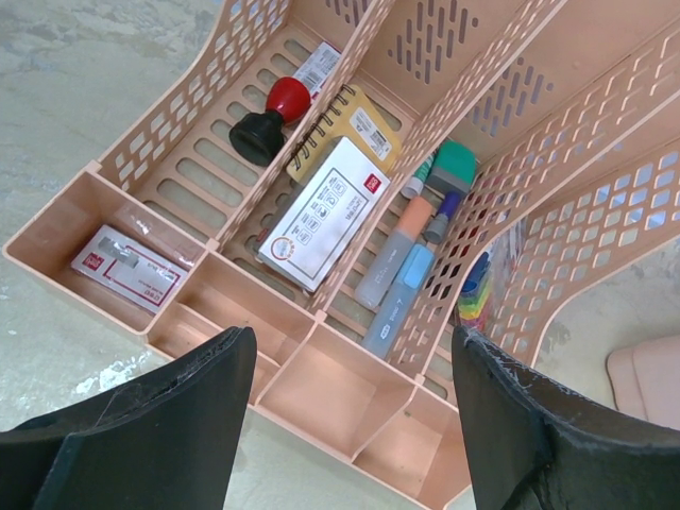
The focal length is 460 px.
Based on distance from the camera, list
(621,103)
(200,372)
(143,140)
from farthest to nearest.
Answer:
1. (143,140)
2. (621,103)
3. (200,372)

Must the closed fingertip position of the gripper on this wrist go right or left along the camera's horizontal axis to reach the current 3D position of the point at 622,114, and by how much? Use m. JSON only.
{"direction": "right", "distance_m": 0.169}

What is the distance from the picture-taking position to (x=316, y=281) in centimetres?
35.3

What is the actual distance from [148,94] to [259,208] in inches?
5.20

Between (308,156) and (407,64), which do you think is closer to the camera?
(308,156)

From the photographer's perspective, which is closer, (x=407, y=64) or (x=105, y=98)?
(x=105, y=98)

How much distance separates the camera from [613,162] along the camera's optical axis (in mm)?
377

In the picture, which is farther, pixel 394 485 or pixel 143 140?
pixel 394 485

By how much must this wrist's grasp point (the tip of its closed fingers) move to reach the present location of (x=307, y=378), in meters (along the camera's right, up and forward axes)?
(-0.027, -0.065, 0.190)

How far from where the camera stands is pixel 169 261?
341 millimetres

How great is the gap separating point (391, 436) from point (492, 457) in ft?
0.966

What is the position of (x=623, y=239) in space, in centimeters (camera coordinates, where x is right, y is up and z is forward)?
(21.3, 1.2, 32.6)

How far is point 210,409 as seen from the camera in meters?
0.109

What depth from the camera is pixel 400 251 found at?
40.1cm

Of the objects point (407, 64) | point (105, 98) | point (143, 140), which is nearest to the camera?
point (143, 140)

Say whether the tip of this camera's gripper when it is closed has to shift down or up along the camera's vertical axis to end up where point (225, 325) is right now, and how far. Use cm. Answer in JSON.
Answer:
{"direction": "down", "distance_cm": 2.6}

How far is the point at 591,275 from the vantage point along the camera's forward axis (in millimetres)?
332

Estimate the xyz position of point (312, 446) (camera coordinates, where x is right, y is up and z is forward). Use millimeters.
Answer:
(-20, -148, 353)

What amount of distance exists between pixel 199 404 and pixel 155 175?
1.001 ft

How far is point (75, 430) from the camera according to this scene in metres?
0.067

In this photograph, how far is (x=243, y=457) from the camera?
0.336 m

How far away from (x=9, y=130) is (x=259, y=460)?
0.302 meters

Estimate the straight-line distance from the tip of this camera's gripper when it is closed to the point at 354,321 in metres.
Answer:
0.243

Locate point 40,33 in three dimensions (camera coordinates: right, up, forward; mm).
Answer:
(-233, 174, 375)

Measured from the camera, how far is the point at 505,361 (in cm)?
10.4

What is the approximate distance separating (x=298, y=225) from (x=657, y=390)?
366 mm

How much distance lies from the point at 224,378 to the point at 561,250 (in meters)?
0.352
